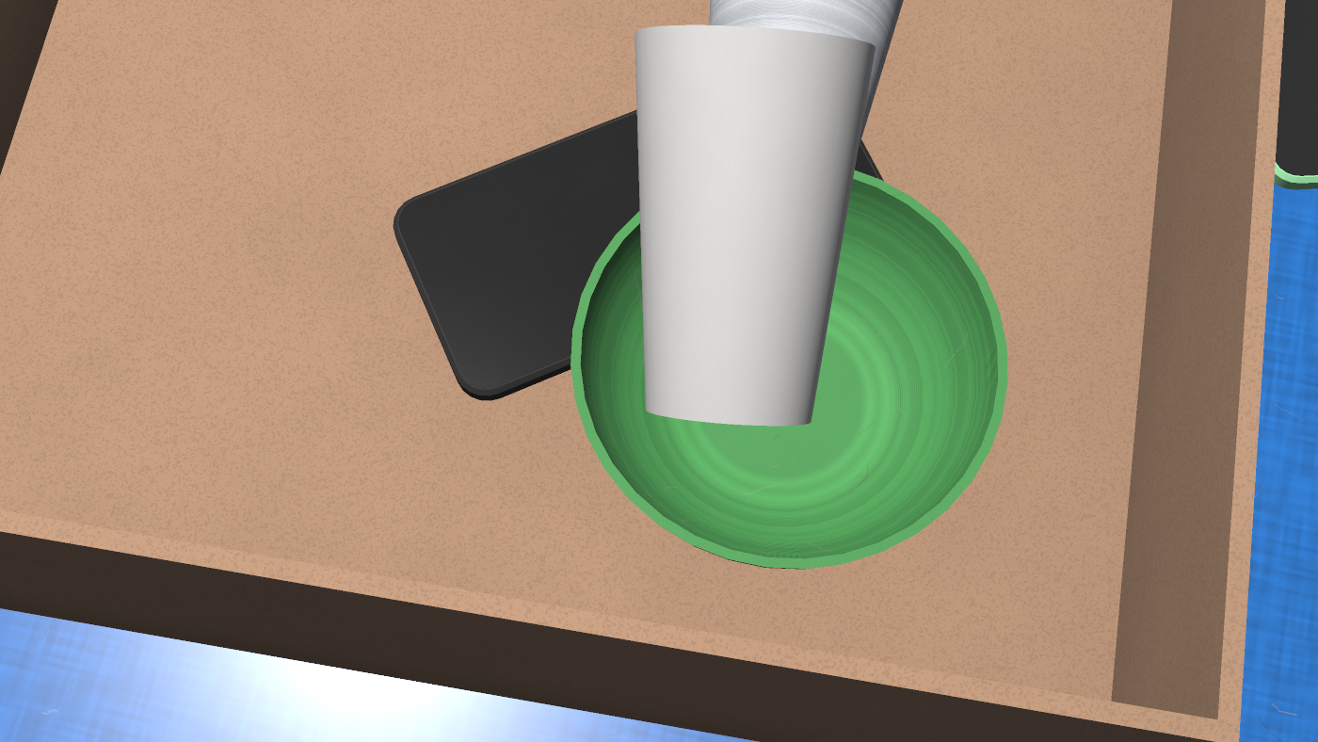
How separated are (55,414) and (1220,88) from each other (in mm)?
381

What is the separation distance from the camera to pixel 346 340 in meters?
0.597

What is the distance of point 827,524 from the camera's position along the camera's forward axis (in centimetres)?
56.1

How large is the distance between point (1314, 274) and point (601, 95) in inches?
9.85

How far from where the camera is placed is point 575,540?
57.4 centimetres

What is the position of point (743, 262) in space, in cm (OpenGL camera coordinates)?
(2.3, 3.0, -50.0)

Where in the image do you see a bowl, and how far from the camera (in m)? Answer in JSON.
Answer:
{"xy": [870, 412], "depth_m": 0.582}

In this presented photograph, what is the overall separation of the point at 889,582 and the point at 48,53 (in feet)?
1.125

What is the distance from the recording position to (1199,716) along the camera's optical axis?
0.456 metres

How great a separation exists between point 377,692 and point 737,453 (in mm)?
135

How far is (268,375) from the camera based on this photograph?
593 mm

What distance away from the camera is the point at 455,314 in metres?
0.592

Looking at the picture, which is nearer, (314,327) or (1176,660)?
(1176,660)

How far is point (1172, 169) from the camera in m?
0.596

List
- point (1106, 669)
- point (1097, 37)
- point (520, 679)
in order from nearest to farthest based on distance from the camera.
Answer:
point (520, 679) < point (1106, 669) < point (1097, 37)

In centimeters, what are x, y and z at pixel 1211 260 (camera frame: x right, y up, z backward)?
(15.9, 3.2, -52.2)

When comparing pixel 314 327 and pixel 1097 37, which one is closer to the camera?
pixel 314 327

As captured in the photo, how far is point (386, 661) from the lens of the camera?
21.12 inches
